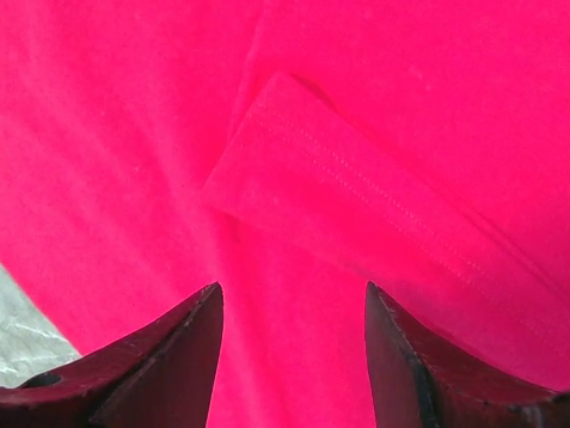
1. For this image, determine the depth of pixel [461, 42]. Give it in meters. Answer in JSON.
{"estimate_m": 0.174}
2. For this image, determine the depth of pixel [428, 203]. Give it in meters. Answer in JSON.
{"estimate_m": 0.192}
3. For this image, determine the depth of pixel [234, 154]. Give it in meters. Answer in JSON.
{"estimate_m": 0.207}
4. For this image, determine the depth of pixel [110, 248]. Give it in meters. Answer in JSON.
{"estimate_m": 0.258}
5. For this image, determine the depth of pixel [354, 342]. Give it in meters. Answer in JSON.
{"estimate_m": 0.221}
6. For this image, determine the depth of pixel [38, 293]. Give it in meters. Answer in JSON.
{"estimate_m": 0.285}
